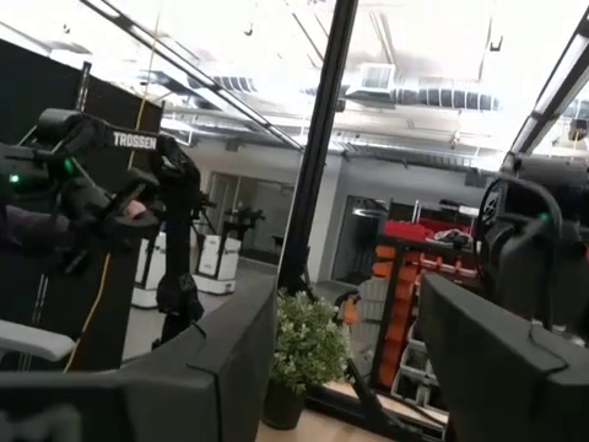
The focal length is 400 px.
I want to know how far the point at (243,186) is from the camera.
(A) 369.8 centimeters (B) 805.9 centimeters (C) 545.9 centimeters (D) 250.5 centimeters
(C)
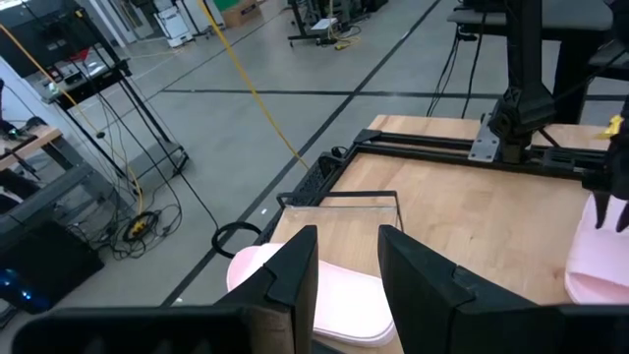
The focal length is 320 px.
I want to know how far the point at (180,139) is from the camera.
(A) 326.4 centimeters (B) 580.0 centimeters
(A)
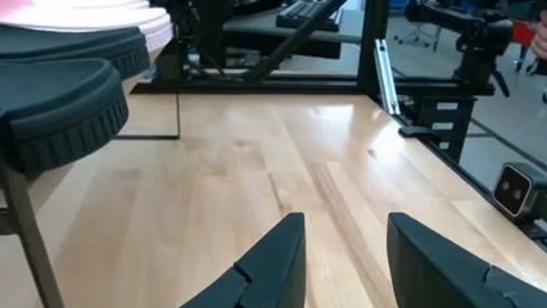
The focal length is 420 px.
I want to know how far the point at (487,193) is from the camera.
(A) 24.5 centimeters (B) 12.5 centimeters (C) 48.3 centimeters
(C)
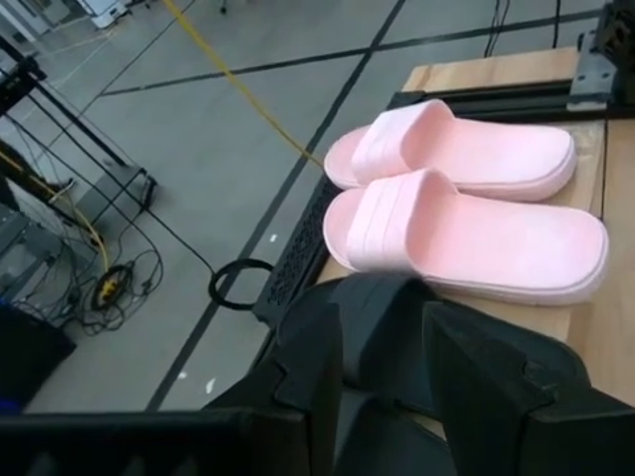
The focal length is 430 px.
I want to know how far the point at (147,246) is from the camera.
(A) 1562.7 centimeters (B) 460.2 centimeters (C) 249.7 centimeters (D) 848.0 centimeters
(C)
